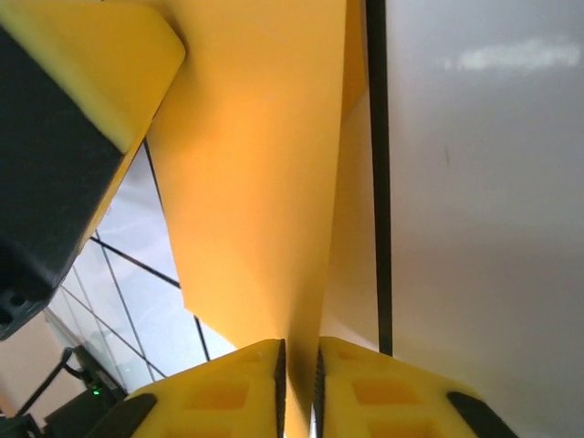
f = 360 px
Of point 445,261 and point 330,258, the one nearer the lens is point 445,261.
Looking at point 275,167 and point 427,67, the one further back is point 275,167.
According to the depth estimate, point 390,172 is 73 mm from the camera.
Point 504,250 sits 64 mm from the camera.
